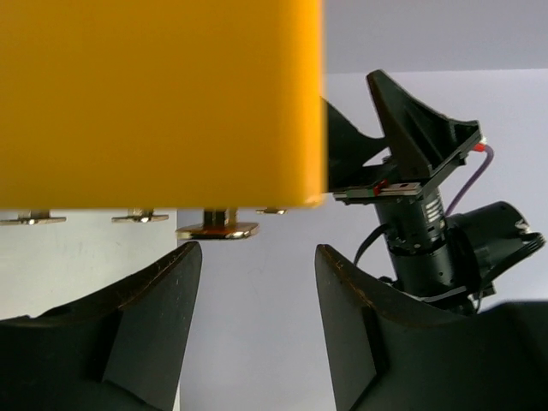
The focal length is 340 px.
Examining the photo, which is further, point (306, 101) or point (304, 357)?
point (304, 357)

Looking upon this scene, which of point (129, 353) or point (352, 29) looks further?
point (352, 29)

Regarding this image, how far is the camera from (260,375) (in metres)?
0.641

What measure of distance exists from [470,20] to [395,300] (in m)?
0.465

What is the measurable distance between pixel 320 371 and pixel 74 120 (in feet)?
2.219

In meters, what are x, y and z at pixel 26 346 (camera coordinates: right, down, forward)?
(-0.035, 0.020, 0.048)

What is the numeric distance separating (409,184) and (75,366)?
0.240m

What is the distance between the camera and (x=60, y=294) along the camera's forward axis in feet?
1.011

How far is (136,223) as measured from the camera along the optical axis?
443 millimetres

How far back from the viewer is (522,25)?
1.373 ft

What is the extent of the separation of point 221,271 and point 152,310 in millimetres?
557

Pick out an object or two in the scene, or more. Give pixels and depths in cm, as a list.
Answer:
- drawer handle [217, 229]: 11.6 cm

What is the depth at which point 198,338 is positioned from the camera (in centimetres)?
64.9

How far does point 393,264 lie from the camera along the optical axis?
31.6 cm

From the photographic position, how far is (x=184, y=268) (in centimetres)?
12.5

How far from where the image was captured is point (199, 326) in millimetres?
647

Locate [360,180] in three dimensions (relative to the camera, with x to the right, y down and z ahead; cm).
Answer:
(7.6, -2.6, 28.1)

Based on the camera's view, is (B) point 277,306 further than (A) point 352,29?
Yes
